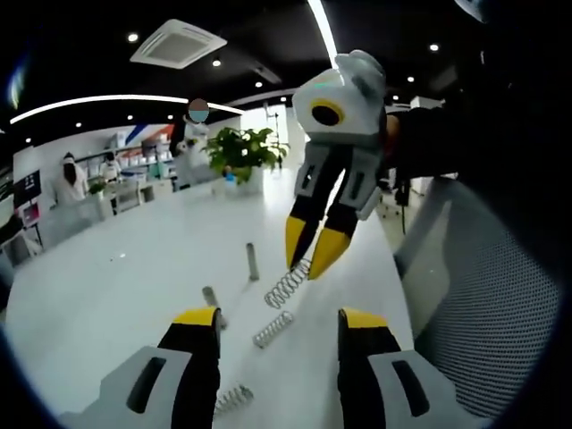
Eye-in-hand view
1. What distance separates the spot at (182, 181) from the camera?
1.43 m
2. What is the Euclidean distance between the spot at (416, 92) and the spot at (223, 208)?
4.74 m
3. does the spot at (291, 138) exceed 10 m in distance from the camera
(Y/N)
N
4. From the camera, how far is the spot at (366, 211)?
0.15 m
